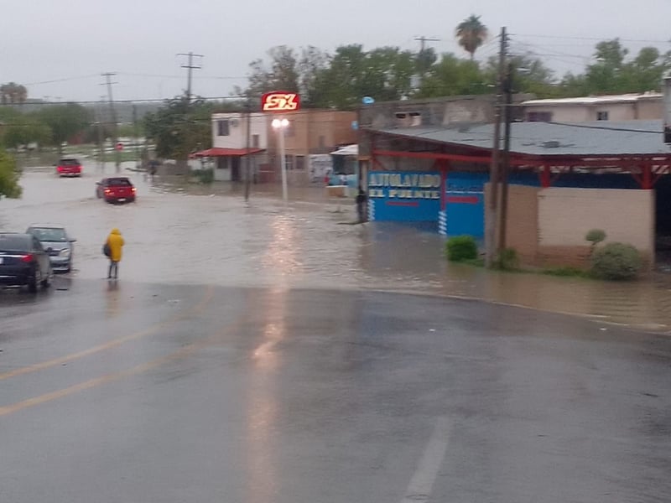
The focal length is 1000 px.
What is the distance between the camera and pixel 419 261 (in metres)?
34.3

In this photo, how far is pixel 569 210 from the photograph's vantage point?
102 ft

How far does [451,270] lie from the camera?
3180cm

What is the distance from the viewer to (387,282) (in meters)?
29.1

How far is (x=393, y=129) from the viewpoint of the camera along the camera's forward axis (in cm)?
4966

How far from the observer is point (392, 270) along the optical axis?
3222cm

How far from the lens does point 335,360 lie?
47.6ft

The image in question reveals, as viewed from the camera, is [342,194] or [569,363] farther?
[342,194]

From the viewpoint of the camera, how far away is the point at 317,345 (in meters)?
16.1

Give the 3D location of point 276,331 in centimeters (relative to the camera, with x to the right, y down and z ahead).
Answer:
(-106, 144, 1803)

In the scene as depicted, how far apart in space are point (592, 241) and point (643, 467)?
2220 centimetres

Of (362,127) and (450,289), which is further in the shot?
(362,127)

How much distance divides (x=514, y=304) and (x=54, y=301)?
11020mm

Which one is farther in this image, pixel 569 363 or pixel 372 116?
pixel 372 116

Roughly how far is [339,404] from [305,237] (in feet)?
103

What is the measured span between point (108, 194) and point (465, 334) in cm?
4751

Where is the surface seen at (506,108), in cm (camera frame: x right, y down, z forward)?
(523, -438, 3066)

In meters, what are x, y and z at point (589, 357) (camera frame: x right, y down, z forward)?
(3.88, 1.62, 15.31)

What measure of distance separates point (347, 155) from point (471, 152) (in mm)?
29228

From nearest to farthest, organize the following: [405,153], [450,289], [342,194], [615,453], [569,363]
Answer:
[615,453] → [569,363] → [450,289] → [405,153] → [342,194]

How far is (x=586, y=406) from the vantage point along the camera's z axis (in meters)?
11.2

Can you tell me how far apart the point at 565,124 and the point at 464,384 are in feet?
105

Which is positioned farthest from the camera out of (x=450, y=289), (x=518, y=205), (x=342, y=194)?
(x=342, y=194)
